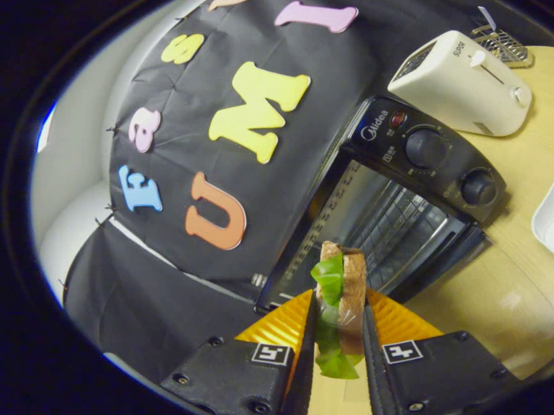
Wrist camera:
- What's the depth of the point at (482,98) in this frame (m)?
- about 0.106 m
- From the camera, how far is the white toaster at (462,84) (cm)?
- about 11.2 cm
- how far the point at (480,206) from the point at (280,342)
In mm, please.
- about 211 mm
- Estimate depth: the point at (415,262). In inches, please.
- about 7.8 in
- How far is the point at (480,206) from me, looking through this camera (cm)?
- about 12.4 cm
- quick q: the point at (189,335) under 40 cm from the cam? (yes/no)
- no
